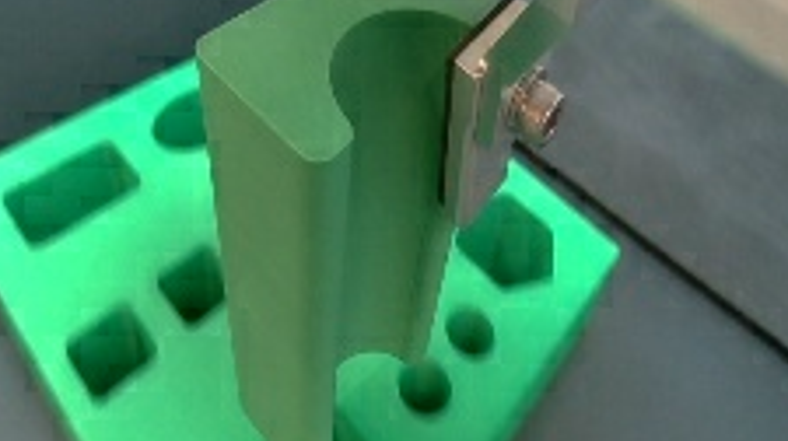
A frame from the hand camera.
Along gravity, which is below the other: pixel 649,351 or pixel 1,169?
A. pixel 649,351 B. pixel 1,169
A.
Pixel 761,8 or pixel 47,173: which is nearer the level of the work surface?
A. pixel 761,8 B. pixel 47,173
B.
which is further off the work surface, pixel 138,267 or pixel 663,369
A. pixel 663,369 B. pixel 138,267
B.
